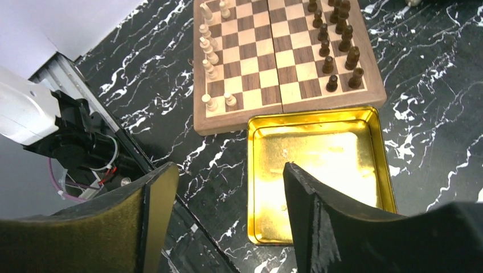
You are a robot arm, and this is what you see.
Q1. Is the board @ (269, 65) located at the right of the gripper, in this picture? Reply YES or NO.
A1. YES

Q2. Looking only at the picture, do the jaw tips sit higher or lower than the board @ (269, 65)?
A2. The jaw tips are lower in the picture.

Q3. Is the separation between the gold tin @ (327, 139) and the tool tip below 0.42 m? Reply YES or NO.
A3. YES

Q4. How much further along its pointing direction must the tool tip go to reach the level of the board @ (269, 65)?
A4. Something like 26.4 cm.

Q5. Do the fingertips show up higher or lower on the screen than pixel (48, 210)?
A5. In the picture, the fingertips appear higher than pixel (48, 210).

